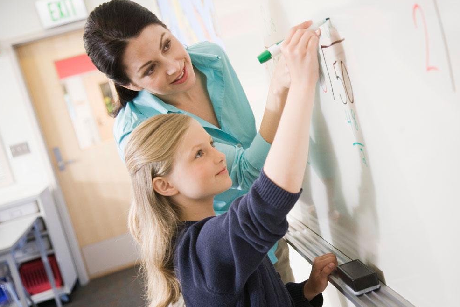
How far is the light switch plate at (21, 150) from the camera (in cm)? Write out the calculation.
Edges: (10, 152), (29, 146)
Physical span ≈ 16.9 cm
Span in the image = √((29 − 10)² + (152 − 146)²) = 20 px
Focal length ≈ 430 px
Depth = focal length × physical span / span in the image = 430 × 16.9 / 20 = 363.3 cm
